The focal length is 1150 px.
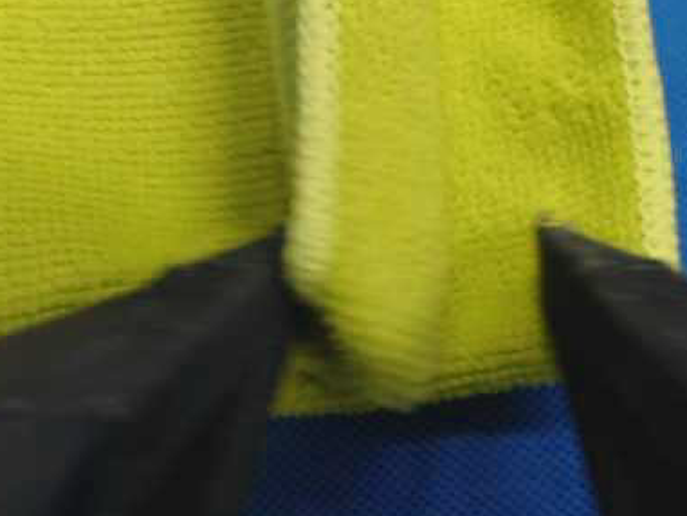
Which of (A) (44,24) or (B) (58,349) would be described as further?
(A) (44,24)

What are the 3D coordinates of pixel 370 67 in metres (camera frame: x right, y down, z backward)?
(0.004, -0.027, -0.161)

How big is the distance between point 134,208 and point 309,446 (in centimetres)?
4.5

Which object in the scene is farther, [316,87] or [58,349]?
[316,87]

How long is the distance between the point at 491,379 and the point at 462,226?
23mm

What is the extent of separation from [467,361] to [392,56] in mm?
46

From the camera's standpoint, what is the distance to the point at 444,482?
17.3 centimetres

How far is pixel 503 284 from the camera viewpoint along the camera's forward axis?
16.9 centimetres

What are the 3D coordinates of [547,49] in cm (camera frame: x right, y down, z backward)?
(2.9, -2.9, -16.0)

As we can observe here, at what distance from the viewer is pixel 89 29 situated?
6.94 inches

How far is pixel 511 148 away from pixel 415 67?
1.8 cm

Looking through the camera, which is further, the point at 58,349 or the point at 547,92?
the point at 547,92

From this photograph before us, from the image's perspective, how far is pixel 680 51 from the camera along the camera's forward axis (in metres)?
0.183

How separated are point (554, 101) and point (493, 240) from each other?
0.92 inches

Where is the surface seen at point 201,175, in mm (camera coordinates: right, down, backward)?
(-21, -12, -173)

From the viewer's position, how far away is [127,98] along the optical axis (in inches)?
6.87

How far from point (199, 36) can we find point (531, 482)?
0.276 feet

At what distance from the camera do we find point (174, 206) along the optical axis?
17.2 centimetres

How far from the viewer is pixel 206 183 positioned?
0.173 metres

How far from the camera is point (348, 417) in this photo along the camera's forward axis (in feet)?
0.575

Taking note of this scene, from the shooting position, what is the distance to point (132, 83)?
0.175 meters
